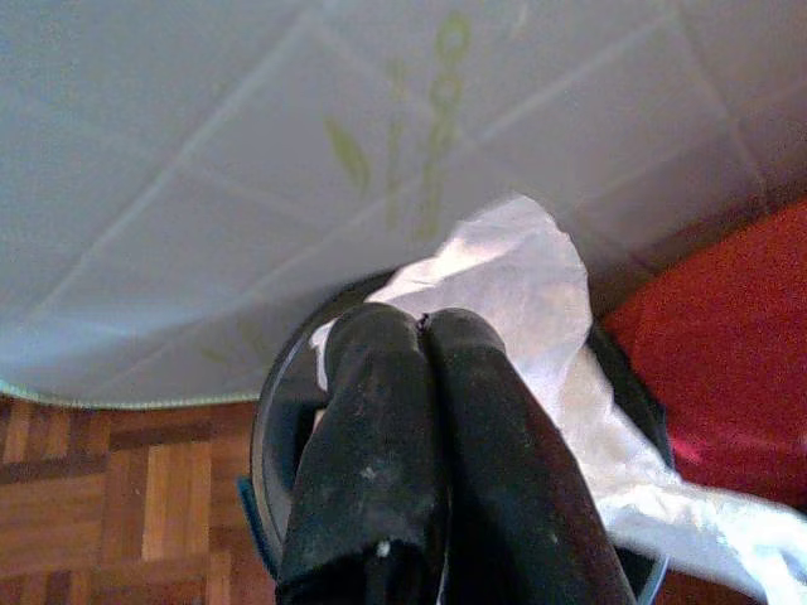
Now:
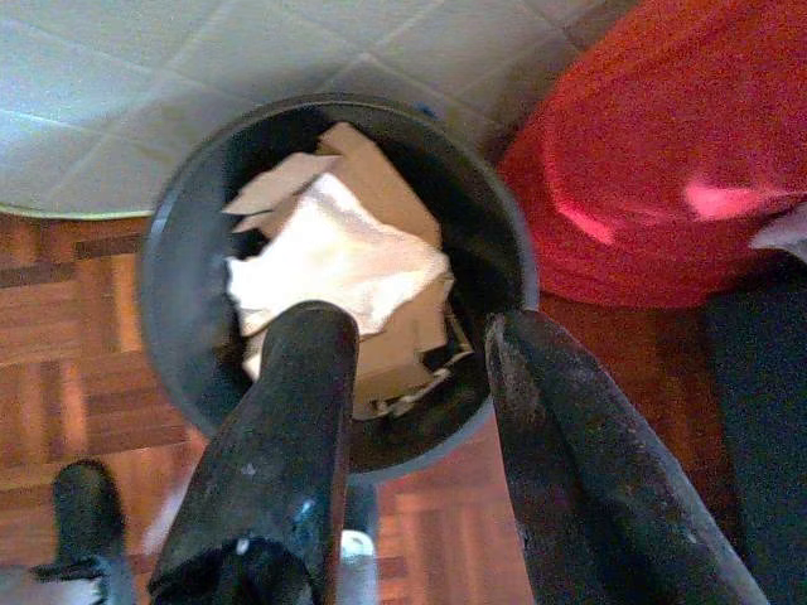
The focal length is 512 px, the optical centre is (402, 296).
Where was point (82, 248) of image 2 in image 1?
[117, 440]
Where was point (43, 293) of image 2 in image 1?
[68, 488]
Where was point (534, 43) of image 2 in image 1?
[605, 267]
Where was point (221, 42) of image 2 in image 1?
[309, 270]
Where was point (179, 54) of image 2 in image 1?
[267, 280]
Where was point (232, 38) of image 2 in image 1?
[321, 267]
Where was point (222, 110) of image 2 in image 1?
[293, 321]
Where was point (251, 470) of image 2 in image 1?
on the gripper
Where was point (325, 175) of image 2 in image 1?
hidden
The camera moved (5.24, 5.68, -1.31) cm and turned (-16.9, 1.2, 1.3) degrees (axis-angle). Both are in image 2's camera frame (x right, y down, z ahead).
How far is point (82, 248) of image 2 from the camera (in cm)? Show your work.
Match in image 1: (117, 440)
Lens distortion: small
Corrected for the turn = (117, 440) rotated by (16.9, -1.2, -1.3) degrees = (116, 292)
Disparity in y = 292 − 248 = 44 px
Pixels from centre = 292 − 296 = -4 px
Depth = (focal length × move down − pixels from centre × move ahead) ÷ disparity = (512 × 5.68 − (-4) × (-1.31)) ÷ 44 = (2908.16 − 5.24) ÷ 44 = 2902.92 ÷ 44 = 66.0 cm
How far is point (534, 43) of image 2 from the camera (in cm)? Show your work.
Match in image 1: (605, 267)
Lens distortion: small
Corrected for the turn = (605, 267) rotated by (16.9, -1.2, -1.3) degrees = (603, 104)
Disparity in x = 603 − 534 = 69 px
Pixels from centre = 603 − 402 = 201 px
Depth = (focal length × move right − pixels from centre × move ahead) ÷ disparity = (512 × 5.24 − 201 × (-1.31)) ÷ 69 = (2682.88 − (-263.31)) ÷ 69 = 2946.19 ÷ 69 = 42.7 cm
